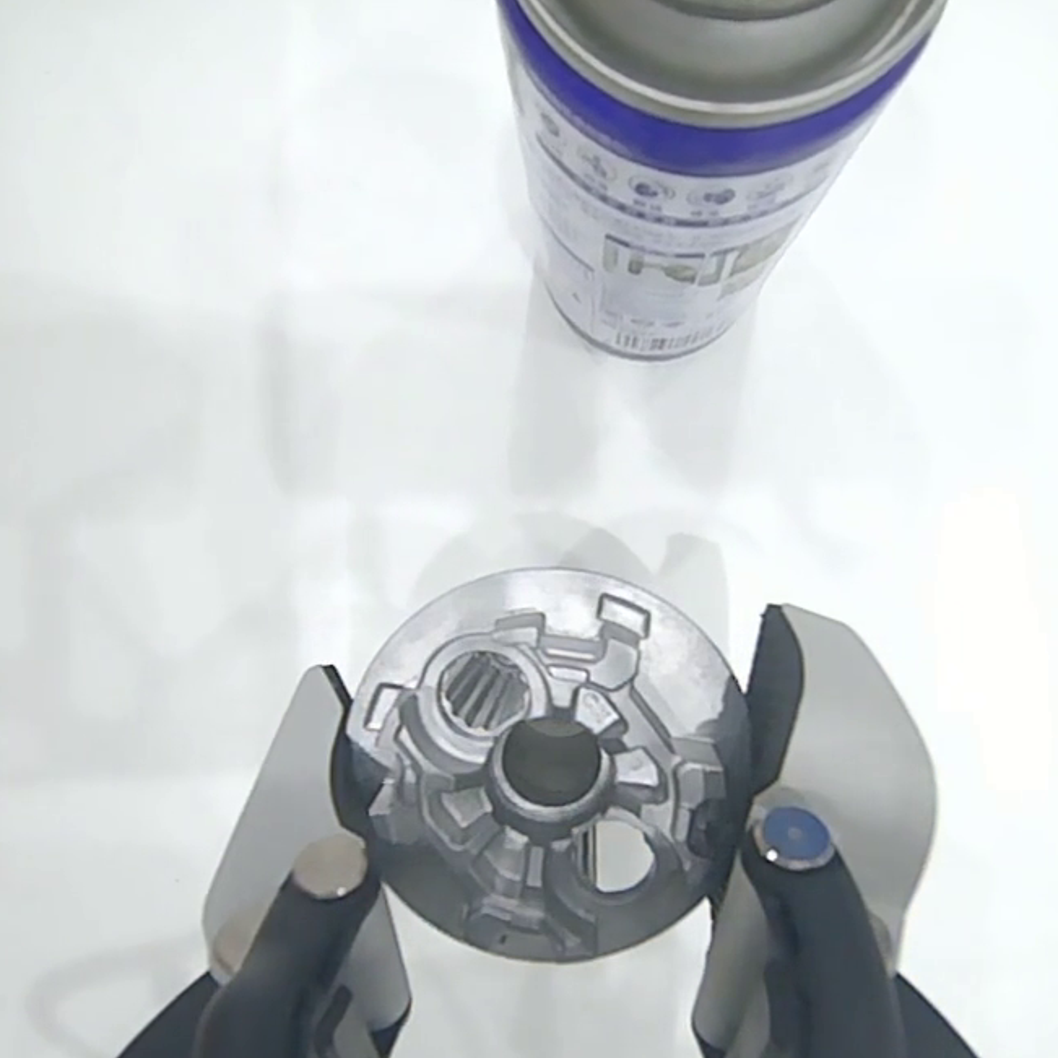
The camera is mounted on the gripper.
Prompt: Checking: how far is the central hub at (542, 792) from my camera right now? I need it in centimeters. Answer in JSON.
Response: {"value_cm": 10.1}

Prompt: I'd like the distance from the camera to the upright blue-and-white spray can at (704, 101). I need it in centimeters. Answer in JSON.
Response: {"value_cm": 6.8}

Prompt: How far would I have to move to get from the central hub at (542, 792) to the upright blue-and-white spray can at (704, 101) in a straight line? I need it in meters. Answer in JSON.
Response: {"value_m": 0.077}

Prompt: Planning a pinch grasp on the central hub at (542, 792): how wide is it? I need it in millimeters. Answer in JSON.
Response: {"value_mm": 12}

